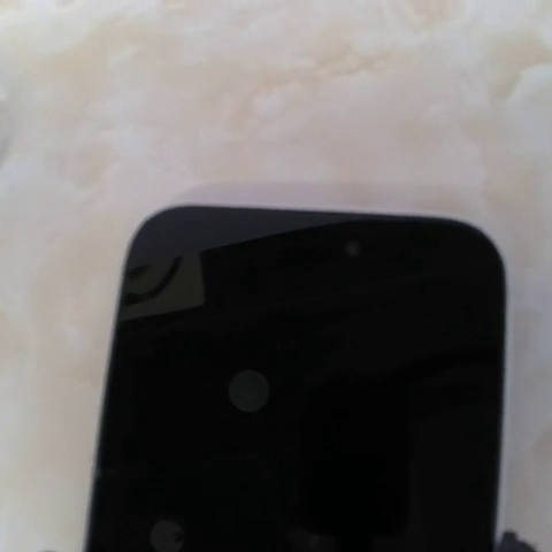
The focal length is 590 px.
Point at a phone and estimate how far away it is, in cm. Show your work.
Location: (305, 391)
Edge pixels: (109, 377), (503, 392)
Span in pixels = √((503 − 109)² + (392 − 377)²) = 394 px
Real span ≈ 6.9 cm
Distance = focal length × real span ÷ span in pixels = 590 × 6.9 ÷ 394 = 10.3 cm
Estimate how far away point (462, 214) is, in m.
0.11
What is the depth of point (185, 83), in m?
0.12
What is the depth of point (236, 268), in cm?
10.2
